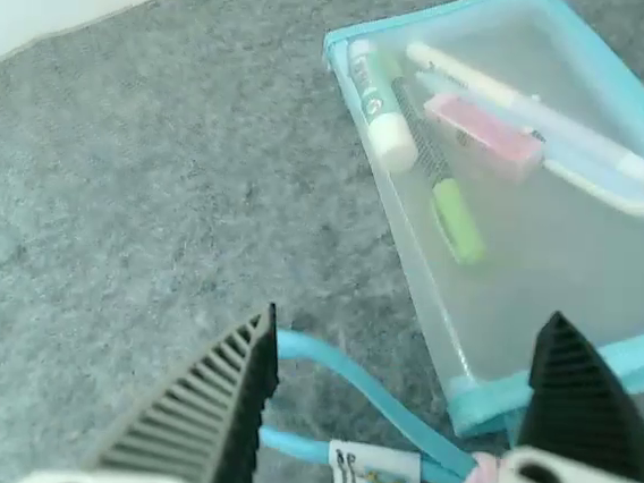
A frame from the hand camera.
Question: For this image, determine the depth of the grey mat at pixel x=140, y=164. (Unit: cm)
Answer: About 29.6cm from the camera.

Question: what depth is the white tag at pixel x=366, y=468 at
(Unit: cm)
Answer: The depth is 17.5cm.

Question: Give me the depth of point x=141, y=443. (Unit: cm)
Answer: Its depth is about 8.3cm.

Question: What's the camera depth reading for point x=593, y=75? (Unit: cm)
Answer: About 25.2cm.

